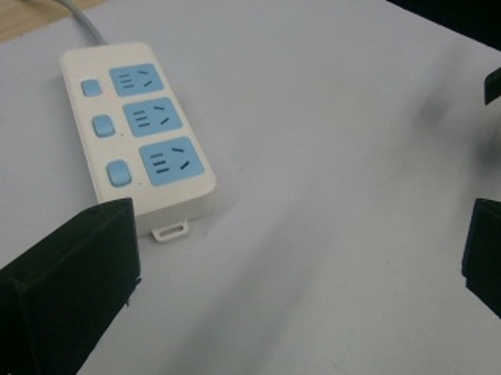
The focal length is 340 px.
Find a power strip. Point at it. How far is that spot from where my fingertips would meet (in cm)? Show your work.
Where the fingertips would meet: at (298, 210), depth ~ 11.4 cm
Power strip: at (147, 164), depth ~ 21.5 cm
Ahead = object depth - fingertip depth = 21.5 - 11.4 = 10.1 cm
Right of the fingertips ~ -8.7 cm
Down from the fingertips ~ -2.2 cm
Total distance = sqrt(ahead**2 + right**2 + down**2) = sqrt(10.1**2 + (-8.7)**2 + (-2.2)**2) = 13.5 cm
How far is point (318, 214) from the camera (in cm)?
25.3
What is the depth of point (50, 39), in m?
0.309
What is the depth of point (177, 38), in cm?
34.5
